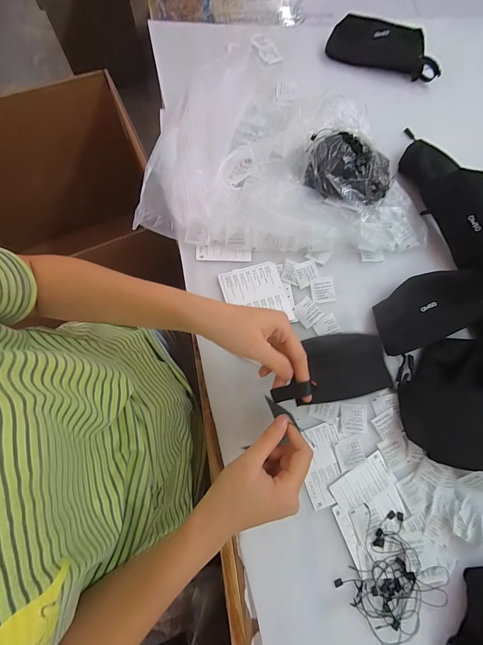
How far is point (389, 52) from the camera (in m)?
0.567
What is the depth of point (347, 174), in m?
0.464
